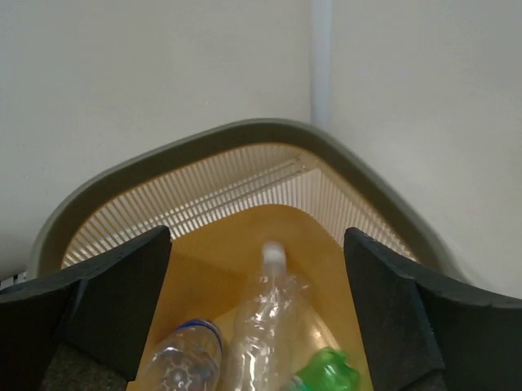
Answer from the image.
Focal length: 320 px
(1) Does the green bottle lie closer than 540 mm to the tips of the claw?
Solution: Yes.
